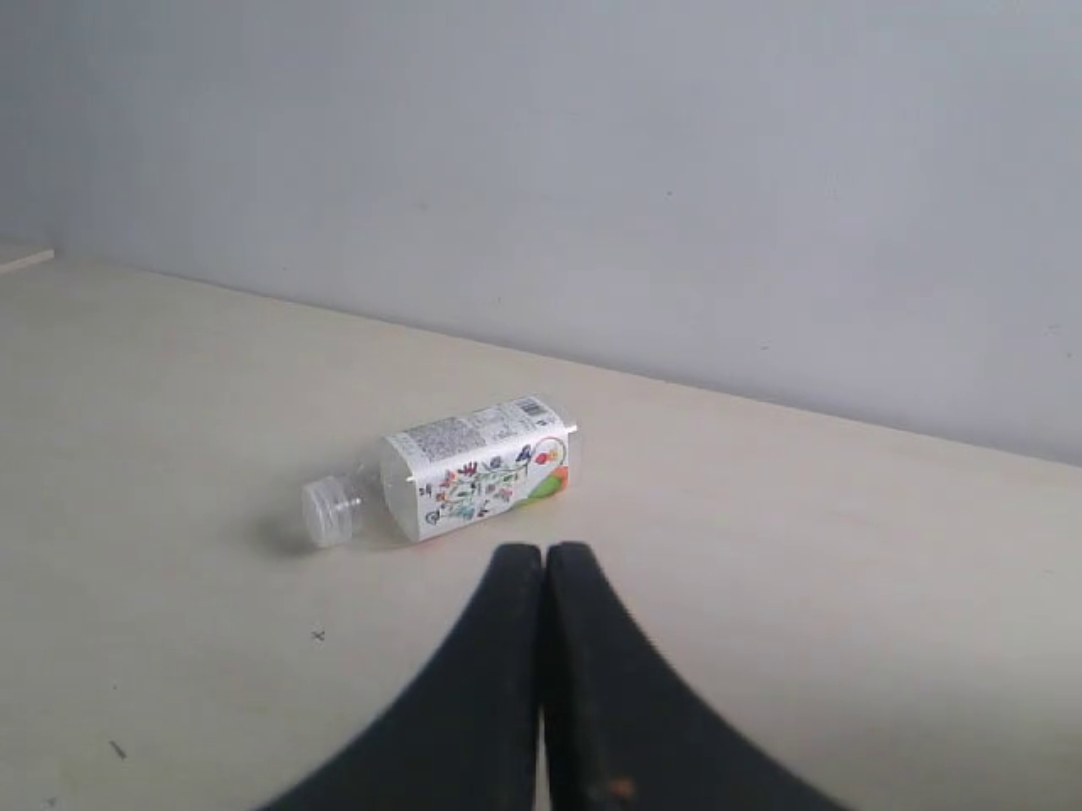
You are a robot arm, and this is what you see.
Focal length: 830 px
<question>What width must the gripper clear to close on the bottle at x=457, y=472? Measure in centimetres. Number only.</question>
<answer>7.0</answer>
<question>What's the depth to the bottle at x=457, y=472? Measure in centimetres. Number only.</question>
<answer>51.7</answer>
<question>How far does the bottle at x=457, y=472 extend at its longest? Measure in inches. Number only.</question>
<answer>7.3</answer>
